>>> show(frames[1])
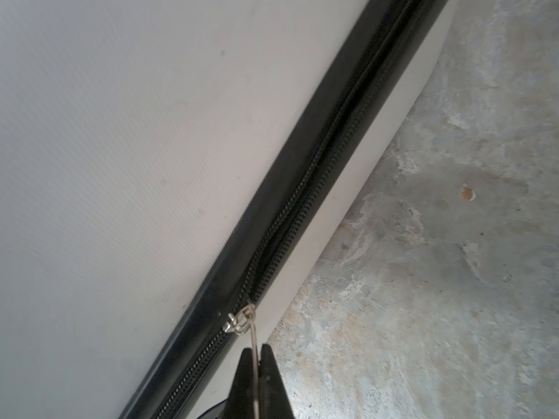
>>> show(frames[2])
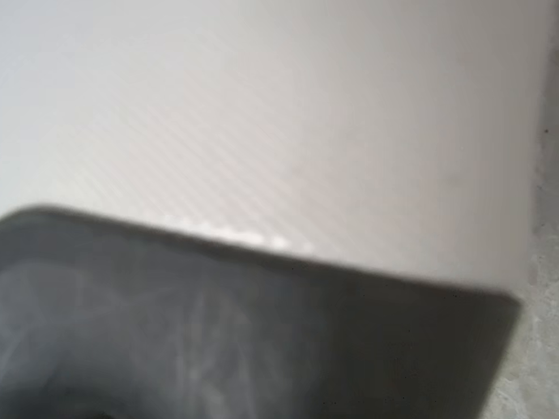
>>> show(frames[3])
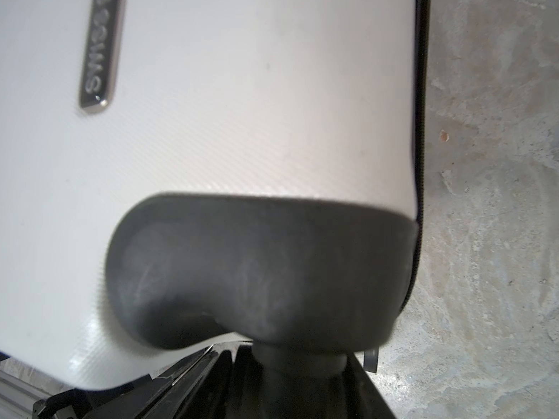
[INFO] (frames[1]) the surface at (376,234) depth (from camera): 19.8 cm
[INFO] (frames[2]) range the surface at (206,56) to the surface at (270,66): 0.8 cm
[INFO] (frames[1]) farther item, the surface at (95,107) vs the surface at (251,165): the surface at (251,165)
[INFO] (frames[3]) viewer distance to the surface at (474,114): 24.1 cm
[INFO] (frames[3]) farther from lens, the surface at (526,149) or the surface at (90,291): the surface at (526,149)
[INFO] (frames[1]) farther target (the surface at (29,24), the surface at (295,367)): the surface at (295,367)
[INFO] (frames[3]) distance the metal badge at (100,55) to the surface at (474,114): 29.7 cm
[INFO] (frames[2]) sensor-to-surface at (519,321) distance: 21.5 cm
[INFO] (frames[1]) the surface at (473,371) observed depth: 15.6 cm
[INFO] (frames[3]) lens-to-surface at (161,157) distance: 6.6 cm
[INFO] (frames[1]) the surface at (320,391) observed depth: 18.5 cm
